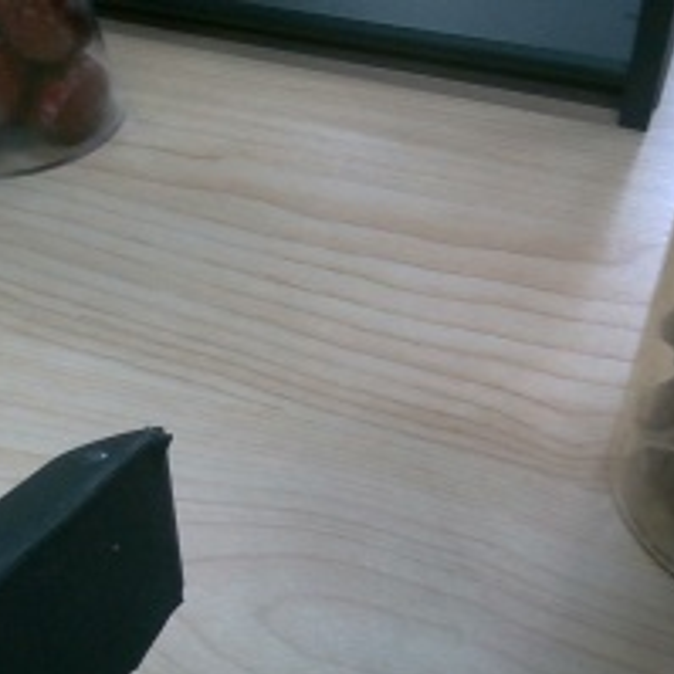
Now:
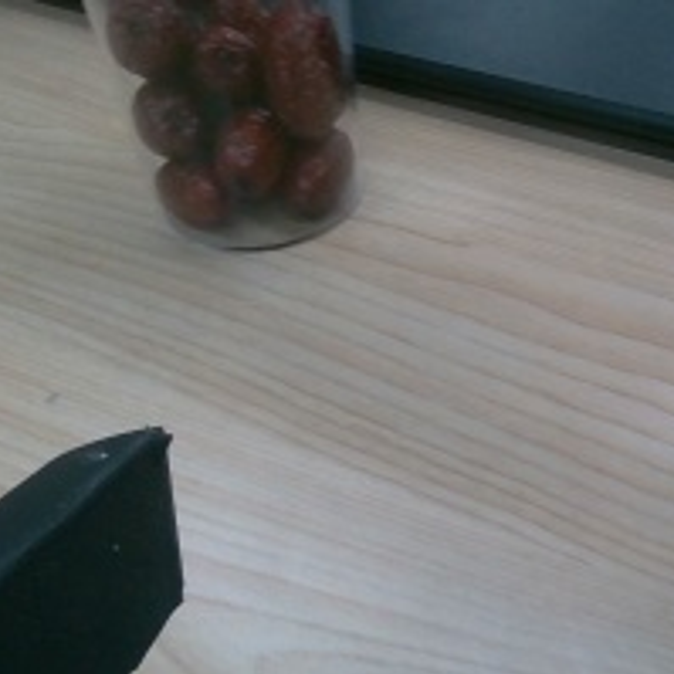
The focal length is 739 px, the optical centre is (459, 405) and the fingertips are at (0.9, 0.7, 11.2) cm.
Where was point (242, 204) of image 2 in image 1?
out of view
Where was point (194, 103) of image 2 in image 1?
out of view
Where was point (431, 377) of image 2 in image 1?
[164, 271]
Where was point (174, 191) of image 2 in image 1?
out of view
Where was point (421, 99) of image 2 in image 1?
[177, 32]
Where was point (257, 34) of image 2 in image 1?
out of view
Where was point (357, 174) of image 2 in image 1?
[113, 102]
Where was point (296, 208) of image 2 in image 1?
[48, 133]
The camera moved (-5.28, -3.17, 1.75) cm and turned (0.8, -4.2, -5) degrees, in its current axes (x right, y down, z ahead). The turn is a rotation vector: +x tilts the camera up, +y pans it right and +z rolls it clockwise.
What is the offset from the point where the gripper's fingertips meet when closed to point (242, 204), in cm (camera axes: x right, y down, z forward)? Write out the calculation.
In image 1: out of view, so can't triangulate
Estimated depth ≈ 20.0 cm
Right of the camera = (x − centre x) × depth / focal length = (242 − 459) × 20.0 / 739 = -5.9 cm
Down from the camera = (y − centre y) × depth / focal length = (204 − 405) × 20.0 / 739 = -5.4 cm
From the fingertips = (right, down, depth) − fingertips = (-5.9, -5.4, 20.0) − (0.9, 0.7, 11.2) = (-6.8, -6.1, 8.8) cm
Between the fingers? no
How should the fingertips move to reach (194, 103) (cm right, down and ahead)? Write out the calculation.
In image 1: out of view, so can't triangulate
Estimated depth ≈ 18.8 cm
Right of the camera = (x − centre x) × depth / focal length = (194 − 459) × 18.8 / 739 = -6.7 cm
Down from the camera = (y − centre y) × depth / focal length = (103 − 405) × 18.8 / 739 = -7.7 cm
From the fingertips = (right, down, depth) − fingertips = (-6.7, -7.7, 18.8) − (0.9, 0.7, 11.2) = (-7.6, -8.4, 7.6) cm
Between the fingers? no
